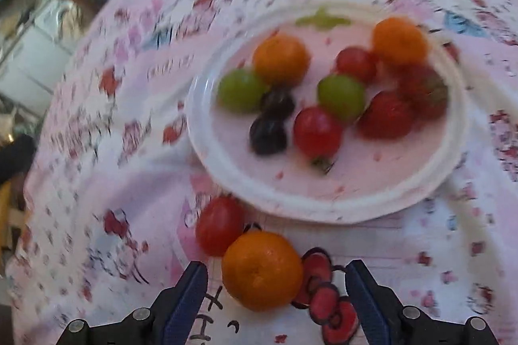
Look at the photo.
Operator: To get the white fruit-filled plate at x=327, y=199 to the loose round orange tangerine, which way does it have to go in the frame: down or up?
Robot: down
Operator: width of the loose round orange tangerine less than 87 mm? (Y/N)
Robot: Y.
